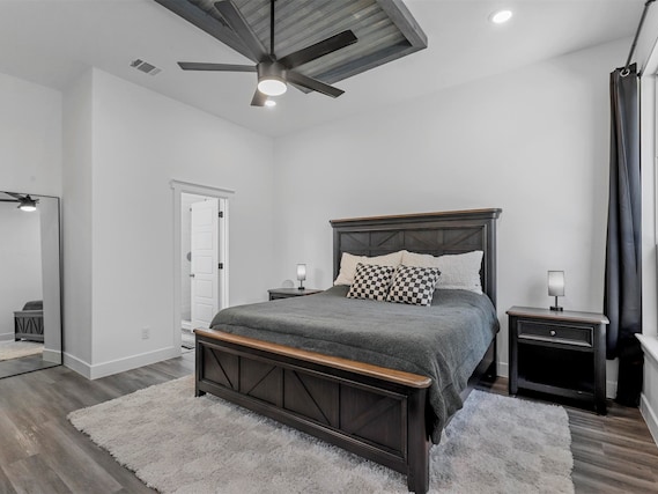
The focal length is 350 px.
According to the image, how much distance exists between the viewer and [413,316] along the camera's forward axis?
2.61 metres

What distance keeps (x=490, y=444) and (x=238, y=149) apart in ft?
15.0

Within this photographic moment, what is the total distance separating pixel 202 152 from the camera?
4.61 meters

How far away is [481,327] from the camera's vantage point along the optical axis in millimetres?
2893

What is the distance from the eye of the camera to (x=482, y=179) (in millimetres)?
3853

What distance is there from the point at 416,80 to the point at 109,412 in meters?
4.22

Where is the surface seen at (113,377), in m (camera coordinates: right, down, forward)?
(-2.16, 1.31, 3.44)

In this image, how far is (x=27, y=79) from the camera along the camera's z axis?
3625mm

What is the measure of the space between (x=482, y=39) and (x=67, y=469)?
4336 mm

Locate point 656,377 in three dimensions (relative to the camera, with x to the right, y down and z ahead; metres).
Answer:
(2.18, 0.87, 2.46)

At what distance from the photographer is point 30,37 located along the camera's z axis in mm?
2933

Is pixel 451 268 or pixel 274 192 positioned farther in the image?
pixel 274 192

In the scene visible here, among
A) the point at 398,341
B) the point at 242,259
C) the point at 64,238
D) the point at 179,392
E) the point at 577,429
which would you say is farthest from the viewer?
the point at 242,259

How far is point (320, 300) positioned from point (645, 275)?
8.56 feet

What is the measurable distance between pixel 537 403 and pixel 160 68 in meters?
4.63

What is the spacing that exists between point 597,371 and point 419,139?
285cm

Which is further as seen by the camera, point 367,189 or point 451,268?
point 367,189

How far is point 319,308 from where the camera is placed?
3029mm

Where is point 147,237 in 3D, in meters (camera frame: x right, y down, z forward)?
(-2.08, -0.11, 3.94)

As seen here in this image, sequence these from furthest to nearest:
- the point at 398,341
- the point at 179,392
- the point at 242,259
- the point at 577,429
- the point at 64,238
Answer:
1. the point at 242,259
2. the point at 64,238
3. the point at 179,392
4. the point at 577,429
5. the point at 398,341

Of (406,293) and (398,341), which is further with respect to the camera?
(406,293)

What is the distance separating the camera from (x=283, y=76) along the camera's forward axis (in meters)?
2.39

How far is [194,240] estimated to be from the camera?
5609 mm
